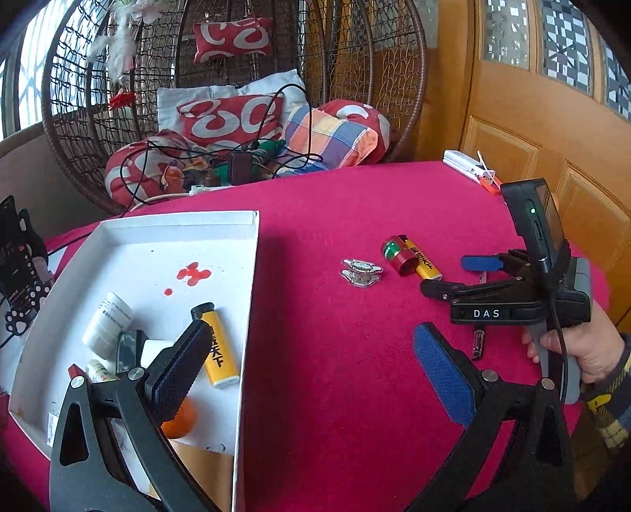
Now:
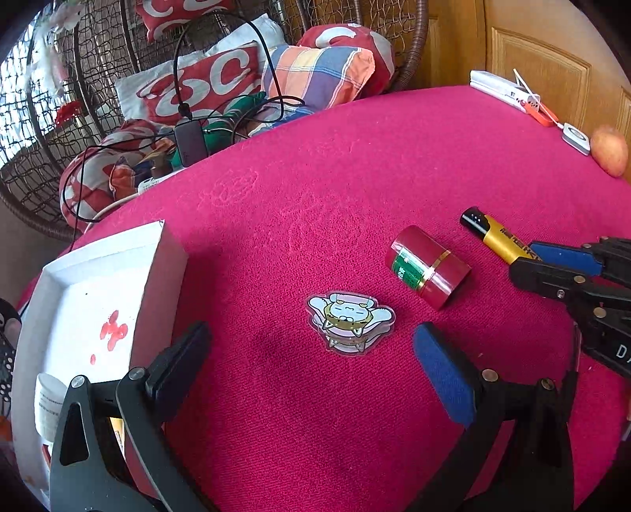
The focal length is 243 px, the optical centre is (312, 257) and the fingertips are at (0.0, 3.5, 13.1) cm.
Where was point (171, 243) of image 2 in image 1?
[259, 226]
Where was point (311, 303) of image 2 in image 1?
[344, 261]
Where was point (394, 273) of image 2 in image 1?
[383, 253]
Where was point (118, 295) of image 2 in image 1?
[198, 252]
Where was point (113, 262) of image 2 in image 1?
[194, 231]
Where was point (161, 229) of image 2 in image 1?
[259, 216]
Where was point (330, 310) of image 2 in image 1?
[353, 264]
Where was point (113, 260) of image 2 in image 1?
[194, 229]
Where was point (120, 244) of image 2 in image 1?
[206, 219]
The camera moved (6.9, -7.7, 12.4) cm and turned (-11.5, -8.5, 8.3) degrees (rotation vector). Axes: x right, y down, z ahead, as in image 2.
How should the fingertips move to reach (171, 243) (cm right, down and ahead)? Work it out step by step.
Match in image 1: (259, 226)
Lens distortion: too large to triangulate
Estimated depth ≈ 15.0 cm
Right of the camera ≈ -9.9 cm
Down from the camera ≈ -1.0 cm
From the fingertips = (right, down, depth) − fingertips = (-9.9, -1.0, 15.0) − (0.0, 3.5, 13.1) = (-9.9, -4.5, 1.9) cm
Is that point where the fingertips would close? no
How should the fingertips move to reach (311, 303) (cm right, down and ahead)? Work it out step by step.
Match in image 1: (344, 261)
Lens distortion: small
With the camera's turn undone = (344, 261) rotated by (11.5, 8.5, -8.3) degrees = (379, 203)
Shift in y = 203 − 303 = -100 px
Pixels from centre = 203 − 257 = -54 px
Depth = (focal length × move down − pixels from centre × move ahead) ÷ shift = (243 × (-7.7) − (-54) × 12.4) ÷ (-100) = (-1871.1 − (-669.6)) ÷ (-100) = -1201.5 ÷ (-100) = 12.0 cm
Right of the camera = (x − centre x) × depth ÷ focal length = (311 − 312) × 12.0 ÷ 243 = 0.0 cm
Down from the camera = (y − centre y) × depth ÷ focal length = (303 − 257) × 12.0 ÷ 243 = 2.3 cm
From the fingertips = (right, down, depth) − fingertips = (0.0, 2.3, 12.0) − (0.0, 3.5, 13.1) = (0.0, -1.2, -1.1) cm
Is that point where the fingertips would close? maybe
